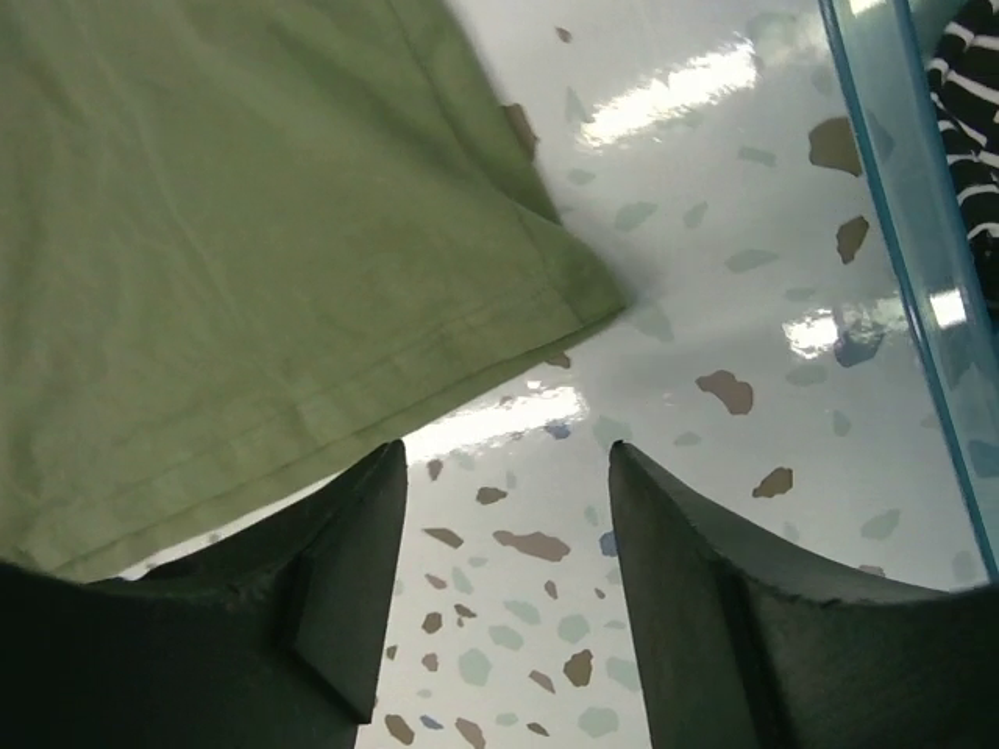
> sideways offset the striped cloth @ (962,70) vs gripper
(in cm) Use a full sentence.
To line the gripper up with the striped cloth @ (962,70), it needs to move 10.6 centimeters to the right.
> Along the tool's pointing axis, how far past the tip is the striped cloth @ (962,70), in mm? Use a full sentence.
In the pointing direction, the distance still to close between the jaws and the striped cloth @ (962,70) is 64 millimeters.
